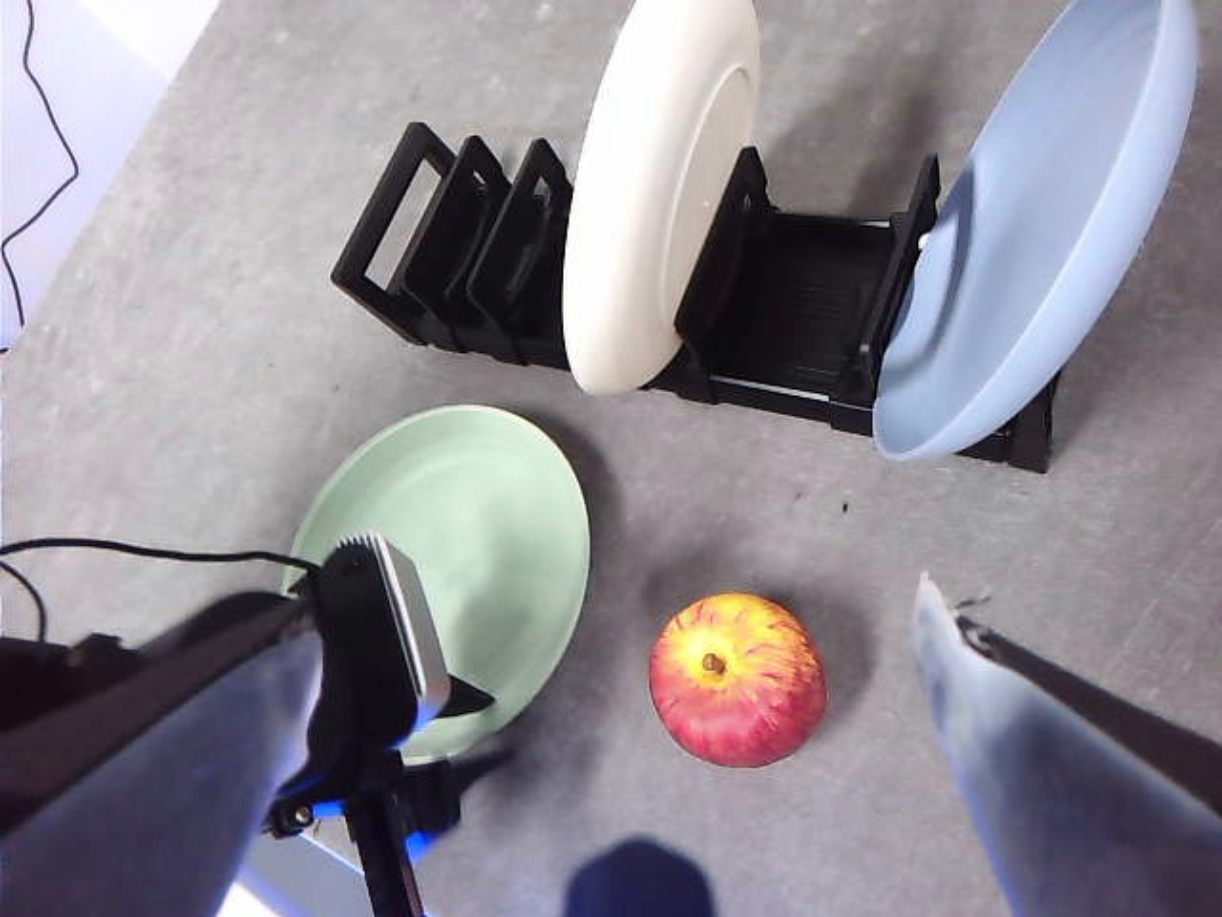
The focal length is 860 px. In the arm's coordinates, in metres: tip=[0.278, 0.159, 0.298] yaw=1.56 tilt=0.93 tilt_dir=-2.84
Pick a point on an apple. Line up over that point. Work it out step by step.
Apple: pixel (739, 679)
Where the gripper would land: (870, 815)
Gap right in the image ≈ -0.036 m
Gap up in the image ≈ 0.045 m
Image right, in the arm's axes = (cos(yaw), sin(yaw)) = (cos(1.56), sin(1.56)) = (0.011, 1.000)
Image up, in the arm's axes = (-sin(yaw), cos(yaw)) = (-1.000, 0.011)
Move = gap right * image right + gap up * image up = -0.036 * (0.011, 1.000) + 0.045 * (-1.000, 0.011) = (-0.045, -0.036) m
New position = tip + move = (0.278, 0.159) + (-0.045, -0.036) = (0.233, 0.123) m
Length of the move = sqrt((-0.045)^2 + (-0.036)^2) = 0.058 m
Lined up before the move (within 0.02 m)? 0.058 >= 0.02, so no
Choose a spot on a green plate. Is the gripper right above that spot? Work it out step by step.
Green plate: pixel (459, 526)
Where the gripper would land: (870, 815)
Gap right in the image ≈ -0.217 m
Gap up in the image ≈ 0.165 m
Image right, in the arm's axes = (cos(yaw), sin(yaw)) = (cos(1.56), sin(1.56)) = (0.011, 1.000)
Image up, in the arm's axes = (-sin(yaw), cos(yaw)) = (-1.000, 0.011)
Move = gap right * image right + gap up * image up = -0.217 * (0.011, 1.000) + 0.165 * (-1.000, 0.011) = (-0.167, -0.215) m
New position = tip + move = (0.278, 0.159) + (-0.167, -0.215) = (0.111, -0.056) m
Length of the move = sqrt((-0.167)^2 + (-0.215)^2) = 0.272 m
Lined up (within 0.02 m)? 0.272 >= 0.02, so no
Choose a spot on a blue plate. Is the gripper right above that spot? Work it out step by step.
Blue plate: pixel (1039, 211)
Where the gripper would land: (870, 815)
Gap right in the image ≈ 0.110 m
Gap up in the image ≈ 0.225 m
Image right, in the arm's axes = (cos(yaw), sin(yaw)) = (cos(1.56), sin(1.56)) = (0.011, 1.000)
Image up, in the arm's axes = (-sin(yaw), cos(yaw)) = (-1.000, 0.011)
Move = gap right * image right + gap up * image up = 0.110 * (0.011, 1.000) + 0.225 * (-1.000, 0.011) = (-0.224, 0.112) m
New position = tip + move = (0.278, 0.159) + (-0.224, 0.112) = (0.054, 0.271) m
Length of the move = sqrt((-0.224)^2 + 0.112^2) = 0.250 m
Lined up (within 0.02 m)? 0.250 >= 0.02, so no
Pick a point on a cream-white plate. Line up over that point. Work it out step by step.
Cream-white plate: pixel (659, 182)
Where the gripper would land: (870, 815)
Gap right in the image ≈ -0.028 m
Gap up in the image ≈ 0.205 m
Image right, in the arm's axes = (cos(yaw), sin(yaw)) = (cos(1.56), sin(1.56)) = (0.011, 1.000)
Image up, in the arm's axes = (-sin(yaw), cos(yaw)) = (-1.000, 0.011)
Move = gap right * image right + gap up * image up = -0.028 * (0.011, 1.000) + 0.205 * (-1.000, 0.011) = (-0.205, -0.026) m
New position = tip + move = (0.278, 0.159) + (-0.205, -0.026) = (0.073, 0.133) m
Length of the move = sqrt((-0.205)^2 + (-0.026)^2) = 0.207 m
Lined up before the move (within 0.02 m)? 0.207 >= 0.02, so no
